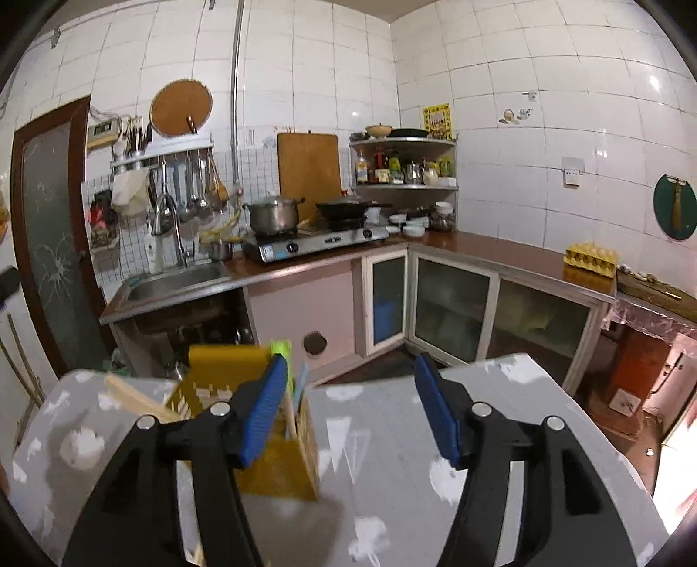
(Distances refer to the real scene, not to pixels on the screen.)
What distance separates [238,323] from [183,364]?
0.40 meters

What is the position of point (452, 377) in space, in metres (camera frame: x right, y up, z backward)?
(0.179, -0.157, -0.421)

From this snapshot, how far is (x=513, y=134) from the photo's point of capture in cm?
123.2

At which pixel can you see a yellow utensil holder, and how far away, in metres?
(278,471), 0.210 metres

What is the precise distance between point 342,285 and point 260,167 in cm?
86.3

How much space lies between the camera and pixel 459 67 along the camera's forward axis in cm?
131.1

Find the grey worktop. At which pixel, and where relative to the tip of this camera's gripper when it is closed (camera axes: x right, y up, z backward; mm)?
(391, 479), offset (50, -194, -129)

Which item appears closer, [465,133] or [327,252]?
[327,252]

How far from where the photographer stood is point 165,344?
134.1 centimetres

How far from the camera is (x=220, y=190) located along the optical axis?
127.6 centimetres

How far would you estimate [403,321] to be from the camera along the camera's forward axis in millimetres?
1636

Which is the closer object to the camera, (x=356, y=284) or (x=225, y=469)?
(x=225, y=469)

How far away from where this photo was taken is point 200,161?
1.18 m

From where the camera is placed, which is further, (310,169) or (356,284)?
(310,169)

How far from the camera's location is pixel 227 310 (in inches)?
42.40

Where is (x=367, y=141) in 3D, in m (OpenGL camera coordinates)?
(0.122, 0.975, -1.625)

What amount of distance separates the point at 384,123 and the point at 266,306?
1.68 metres

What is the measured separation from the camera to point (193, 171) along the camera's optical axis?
3.856 ft

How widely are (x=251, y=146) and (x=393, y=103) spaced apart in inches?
49.79
